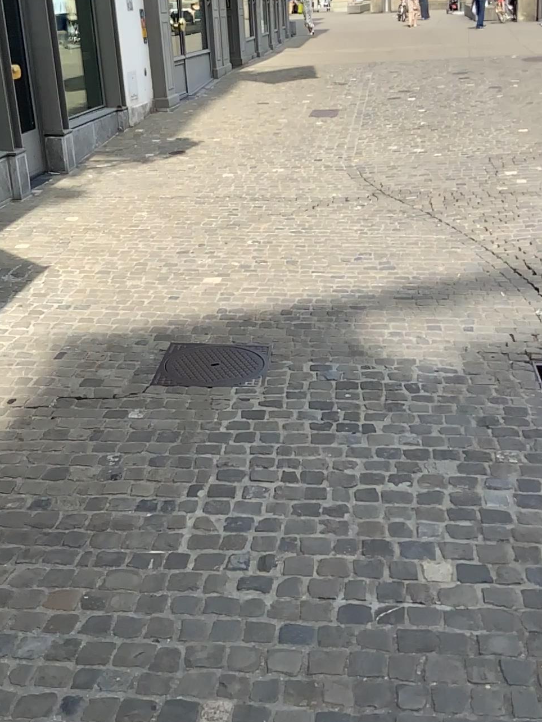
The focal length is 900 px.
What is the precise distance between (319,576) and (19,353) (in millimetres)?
2224

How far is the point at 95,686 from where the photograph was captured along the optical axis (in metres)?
2.29

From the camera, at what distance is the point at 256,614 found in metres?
2.54

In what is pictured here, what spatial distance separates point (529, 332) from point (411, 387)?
948 millimetres

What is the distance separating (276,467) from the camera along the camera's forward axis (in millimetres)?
3313

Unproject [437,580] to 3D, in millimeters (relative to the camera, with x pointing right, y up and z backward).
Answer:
(483, -637, -2657)

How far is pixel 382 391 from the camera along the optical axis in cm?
391

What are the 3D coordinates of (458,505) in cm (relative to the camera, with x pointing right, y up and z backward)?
(63, -48, -304)

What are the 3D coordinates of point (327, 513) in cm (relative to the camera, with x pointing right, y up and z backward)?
(19, -50, -302)

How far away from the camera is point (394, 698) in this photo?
222 cm

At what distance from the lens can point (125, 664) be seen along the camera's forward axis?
2358mm

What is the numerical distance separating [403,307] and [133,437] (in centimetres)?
195

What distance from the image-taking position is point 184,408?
378 cm

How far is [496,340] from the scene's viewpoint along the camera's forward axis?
4.45 m

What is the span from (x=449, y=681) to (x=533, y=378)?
6.61 feet

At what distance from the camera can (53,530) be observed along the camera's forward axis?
2938 millimetres
